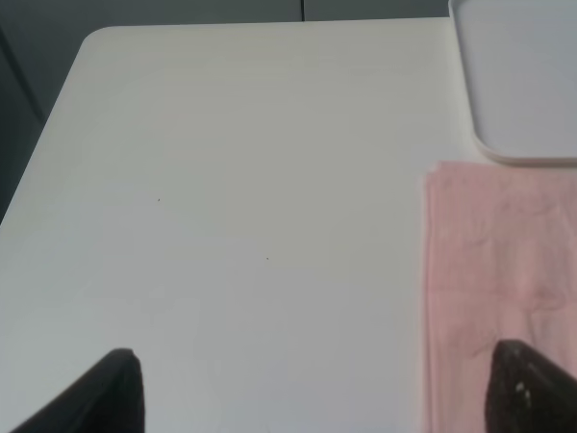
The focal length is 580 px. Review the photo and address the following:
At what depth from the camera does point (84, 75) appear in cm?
59.6

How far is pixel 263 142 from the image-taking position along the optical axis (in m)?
0.52

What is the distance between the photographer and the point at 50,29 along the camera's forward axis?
762mm

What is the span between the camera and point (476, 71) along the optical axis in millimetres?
569

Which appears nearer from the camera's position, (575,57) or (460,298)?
(460,298)

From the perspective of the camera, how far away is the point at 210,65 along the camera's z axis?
59.8 cm

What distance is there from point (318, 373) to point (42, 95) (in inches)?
25.26

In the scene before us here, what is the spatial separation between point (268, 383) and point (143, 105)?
309 mm

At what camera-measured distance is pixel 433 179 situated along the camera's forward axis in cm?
48.8

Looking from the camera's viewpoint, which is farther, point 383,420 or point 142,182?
point 142,182

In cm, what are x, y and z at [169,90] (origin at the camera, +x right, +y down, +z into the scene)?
(-11.6, -12.3, 57.5)

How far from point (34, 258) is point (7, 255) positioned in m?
0.02

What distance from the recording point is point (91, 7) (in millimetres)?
744

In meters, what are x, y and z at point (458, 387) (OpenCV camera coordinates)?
(0.105, 0.106, 0.365)

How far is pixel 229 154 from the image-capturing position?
20.32 inches

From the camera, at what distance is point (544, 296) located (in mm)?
410

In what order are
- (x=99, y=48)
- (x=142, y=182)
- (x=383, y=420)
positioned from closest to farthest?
(x=383, y=420), (x=142, y=182), (x=99, y=48)

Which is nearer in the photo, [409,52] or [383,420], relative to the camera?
[383,420]

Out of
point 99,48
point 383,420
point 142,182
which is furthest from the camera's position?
point 99,48

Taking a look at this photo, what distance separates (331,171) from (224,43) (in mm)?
215

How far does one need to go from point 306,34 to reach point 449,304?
1.144 feet

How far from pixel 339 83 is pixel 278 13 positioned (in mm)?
235

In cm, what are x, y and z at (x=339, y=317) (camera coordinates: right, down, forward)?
(3.6, 7.0, 40.8)
